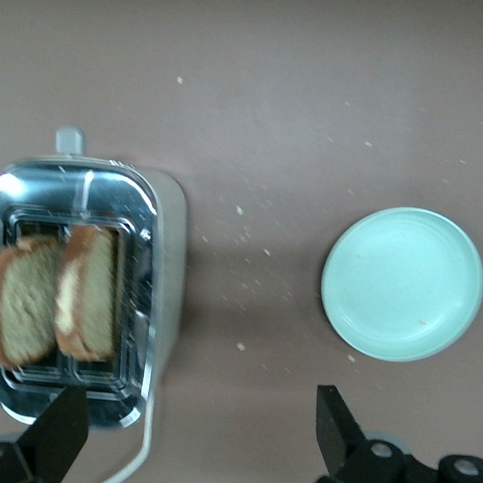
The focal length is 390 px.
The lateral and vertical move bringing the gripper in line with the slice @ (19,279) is 158 millimeters left and 22 millimeters up.
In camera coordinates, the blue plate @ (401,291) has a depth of 508 millimeters.
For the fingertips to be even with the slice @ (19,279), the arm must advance 150 millimeters.
